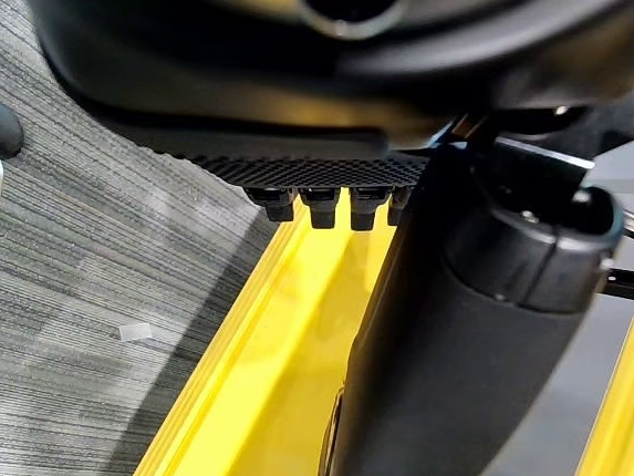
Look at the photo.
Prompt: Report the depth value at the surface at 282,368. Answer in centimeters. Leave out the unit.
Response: 45.6

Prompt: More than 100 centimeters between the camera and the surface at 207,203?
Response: no

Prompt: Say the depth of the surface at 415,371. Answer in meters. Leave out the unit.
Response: 0.066

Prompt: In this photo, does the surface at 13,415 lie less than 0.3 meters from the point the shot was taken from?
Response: no

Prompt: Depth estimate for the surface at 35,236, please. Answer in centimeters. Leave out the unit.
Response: 47.8

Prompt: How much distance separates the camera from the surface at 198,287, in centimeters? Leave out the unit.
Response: 60.6

